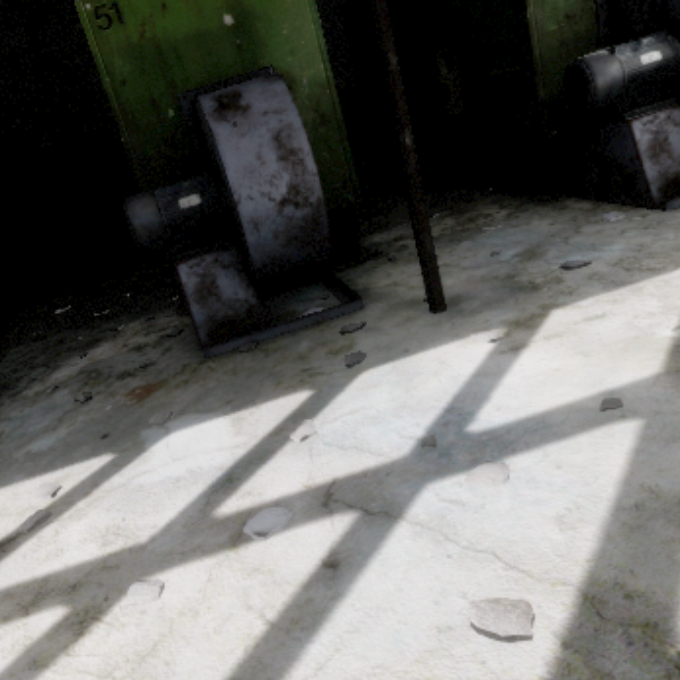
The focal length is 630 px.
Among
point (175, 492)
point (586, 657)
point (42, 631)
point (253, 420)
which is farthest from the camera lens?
point (253, 420)

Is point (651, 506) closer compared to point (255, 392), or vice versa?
point (651, 506)

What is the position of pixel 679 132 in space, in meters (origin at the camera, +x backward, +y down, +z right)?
(-5.72, -1.75, 2.80)

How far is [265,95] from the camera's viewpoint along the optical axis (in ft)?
15.2

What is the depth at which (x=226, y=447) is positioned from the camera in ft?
11.6

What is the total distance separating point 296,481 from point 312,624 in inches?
36.0

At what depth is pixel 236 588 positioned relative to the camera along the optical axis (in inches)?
96.5

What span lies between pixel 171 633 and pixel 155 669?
0.15 m

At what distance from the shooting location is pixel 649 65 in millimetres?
5592

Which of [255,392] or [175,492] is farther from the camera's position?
[255,392]

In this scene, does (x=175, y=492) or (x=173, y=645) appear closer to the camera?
(x=173, y=645)

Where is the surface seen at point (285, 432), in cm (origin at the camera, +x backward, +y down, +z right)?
(-355, 53, -33)

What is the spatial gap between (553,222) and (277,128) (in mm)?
2918

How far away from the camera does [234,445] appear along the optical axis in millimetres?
3533

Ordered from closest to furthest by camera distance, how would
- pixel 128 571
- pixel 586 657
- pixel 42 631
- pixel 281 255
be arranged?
pixel 586 657, pixel 42 631, pixel 128 571, pixel 281 255

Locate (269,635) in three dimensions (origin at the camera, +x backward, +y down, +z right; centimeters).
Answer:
(-220, 105, -26)

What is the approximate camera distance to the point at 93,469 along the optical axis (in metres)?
3.65

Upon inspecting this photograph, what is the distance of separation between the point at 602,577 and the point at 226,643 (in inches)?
50.8

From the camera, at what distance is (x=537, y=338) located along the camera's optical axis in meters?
3.93

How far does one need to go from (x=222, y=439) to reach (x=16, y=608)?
1.39 metres

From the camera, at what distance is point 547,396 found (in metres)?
3.29

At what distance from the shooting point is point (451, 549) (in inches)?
95.5

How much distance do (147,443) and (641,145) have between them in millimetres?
4741
